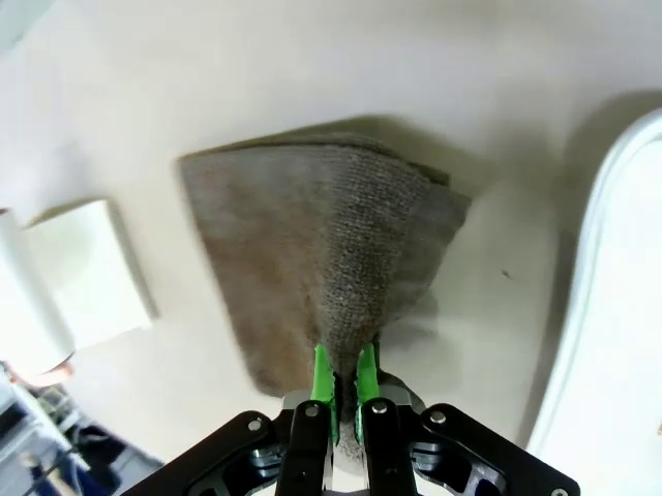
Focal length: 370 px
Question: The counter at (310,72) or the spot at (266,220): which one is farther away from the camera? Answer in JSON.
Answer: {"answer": "spot at (266,220)"}

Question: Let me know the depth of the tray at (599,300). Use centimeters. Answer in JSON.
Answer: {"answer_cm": 14.4}

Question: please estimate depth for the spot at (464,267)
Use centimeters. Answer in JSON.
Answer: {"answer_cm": 16.7}

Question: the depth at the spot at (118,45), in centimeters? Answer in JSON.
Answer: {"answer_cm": 17.9}

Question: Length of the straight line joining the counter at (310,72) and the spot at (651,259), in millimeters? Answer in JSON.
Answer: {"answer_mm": 174}

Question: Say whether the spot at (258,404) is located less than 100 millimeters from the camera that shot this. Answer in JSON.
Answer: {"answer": false}

